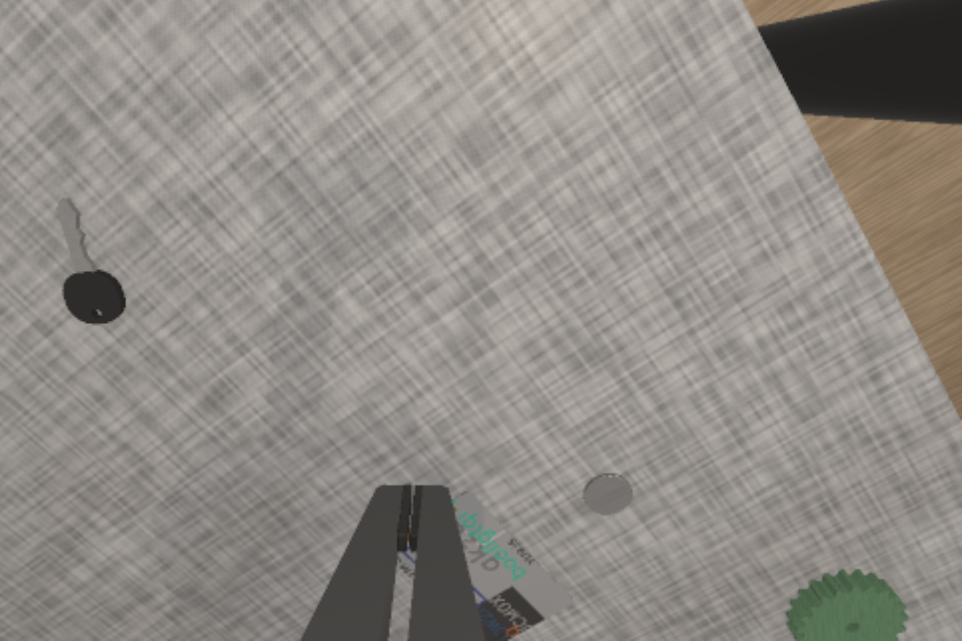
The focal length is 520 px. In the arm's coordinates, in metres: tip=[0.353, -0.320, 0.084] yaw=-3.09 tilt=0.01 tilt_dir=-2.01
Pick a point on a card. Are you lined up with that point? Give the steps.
Card: at (499, 574)
Spot straight below the gripper: (428, 341)
Offset right in the picture ~ 0.034 m
Offset up in the picture ~ -0.124 m
Picture right, in the arm's axes = (cos(yaw), sin(yaw)) = (cos(-3.09), sin(-3.09)) = (-0.999, -0.052)
Picture up, in the arm's axes = (-sin(yaw), cos(yaw)) = (0.052, -0.999)
Move = offset right * picture right + offset up * picture up = 0.034 * (-0.999, -0.052) + (-0.124) * (0.052, -0.999) = (-0.040, 0.122) m
New position = tip + move = (0.353, -0.320) + (-0.040, 0.122) = (0.313, -0.198) m
Length of the move = sqrt((-0.040)**2 + 0.122**2) = 0.128 m
Lined up (within 0.02 m)? 0.128 >= 0.02, so no
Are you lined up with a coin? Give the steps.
Coin: at (607, 494)
Spot straight below the gripper: (428, 341)
Offset right in the picture ~ 0.081 m
Offset up in the picture ~ -0.075 m
Picture right, in the arm's axes = (cos(yaw), sin(yaw)) = (cos(-3.09), sin(-3.09)) = (-0.999, -0.052)
Picture up, in the arm's axes = (-sin(yaw), cos(yaw)) = (0.052, -0.999)
Move = offset right * picture right + offset up * picture up = 0.081 * (-0.999, -0.052) + (-0.075) * (0.052, -0.999) = (-0.085, 0.071) m
New position = tip + move = (0.353, -0.320) + (-0.085, 0.071) = (0.268, -0.249) m
Length of the move = sqrt((-0.085)**2 + 0.071**2) = 0.111 m
Lined up (within 0.02 m)? 0.111 >= 0.02, so no
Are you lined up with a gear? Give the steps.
Gear: at (847, 610)
Spot straight below the gripper: (428, 341)
Offset right in the picture ~ 0.197 m
Offset up in the picture ~ -0.134 m
Picture right, in the arm's axes = (cos(yaw), sin(yaw)) = (cos(-3.09), sin(-3.09)) = (-0.999, -0.052)
Picture up, in the arm's axes = (-sin(yaw), cos(yaw)) = (0.052, -0.999)
Move = offset right * picture right + offset up * picture up = 0.197 * (-0.999, -0.052) + (-0.134) * (0.052, -0.999) = (-0.204, 0.124) m
New position = tip + move = (0.353, -0.320) + (-0.204, 0.124) = (0.149, -0.196) m
Length of the move = sqrt((-0.204)**2 + 0.124**2) = 0.239 m
Lined up (within 0.02 m)? 0.239 >= 0.02, so no
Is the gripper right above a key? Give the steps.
Key: at (86, 280)
Spot straight below the gripper: (428, 341)
Offset right in the picture ~ -0.133 m
Offset up in the picture ~ 0.026 m
Picture right, in the arm's axes = (cos(yaw), sin(yaw)) = (cos(-3.09), sin(-3.09)) = (-0.999, -0.052)
Picture up, in the arm's axes = (-sin(yaw), cos(yaw)) = (0.052, -0.999)
Move = offset right * picture right + offset up * picture up = -0.133 * (-0.999, -0.052) + 0.026 * (0.052, -0.999) = (0.134, -0.019) m
New position = tip + move = (0.353, -0.320) + (0.134, -0.019) = (0.487, -0.339) m
Length of the move = sqrt(0.134**2 + (-0.019)**2) = 0.135 m
Lined up (within 0.02 m)? 0.135 >= 0.02, so no
